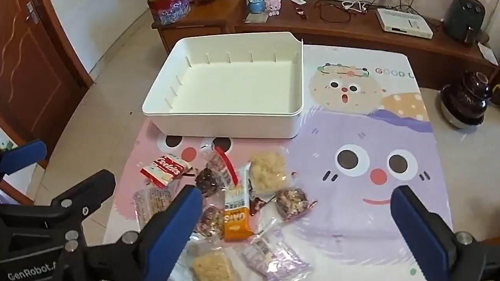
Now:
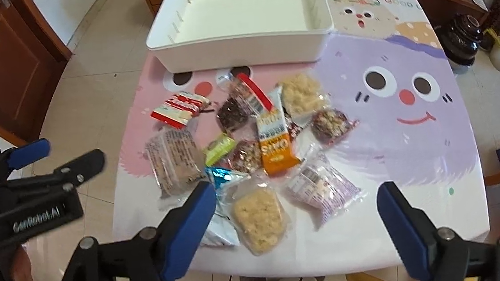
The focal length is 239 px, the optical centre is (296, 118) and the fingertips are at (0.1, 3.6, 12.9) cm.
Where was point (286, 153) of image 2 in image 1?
[242, 225]
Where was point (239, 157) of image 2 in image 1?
[205, 221]
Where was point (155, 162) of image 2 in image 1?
[139, 212]
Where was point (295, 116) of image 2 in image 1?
[258, 192]
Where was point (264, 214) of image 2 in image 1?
[216, 272]
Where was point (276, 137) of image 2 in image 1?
[236, 210]
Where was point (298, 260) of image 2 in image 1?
out of view
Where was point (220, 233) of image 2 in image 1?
out of view
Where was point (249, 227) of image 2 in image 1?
[203, 280]
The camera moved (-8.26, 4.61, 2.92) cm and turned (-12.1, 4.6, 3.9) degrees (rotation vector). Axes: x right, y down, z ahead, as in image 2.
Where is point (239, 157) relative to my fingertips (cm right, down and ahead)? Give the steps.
Match in image 1: (205, 221)
Lens distortion: too large to triangulate
Estimated depth: about 31.3 cm
Right of the camera: about -7.7 cm
Down from the camera: about 5.2 cm
Offset = (right, down, depth) - fingertips = (-7.7, 5.2, 31.3) - (0.1, 3.6, 12.9) = (-7.8, 1.6, 18.4) cm
Would closing now pinch that exact spot? no
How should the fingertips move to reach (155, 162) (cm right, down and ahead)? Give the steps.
Match in image 1: (139, 212)
Lens distortion: too large to triangulate
Estimated depth: about 29.5 cm
Right of the camera: about -20.1 cm
Down from the camera: about 6.3 cm
Offset = (right, down, depth) - fingertips = (-20.1, 6.3, 29.5) - (0.1, 3.6, 12.9) = (-20.2, 2.7, 16.6) cm
Would closing now pinch that exact spot? no
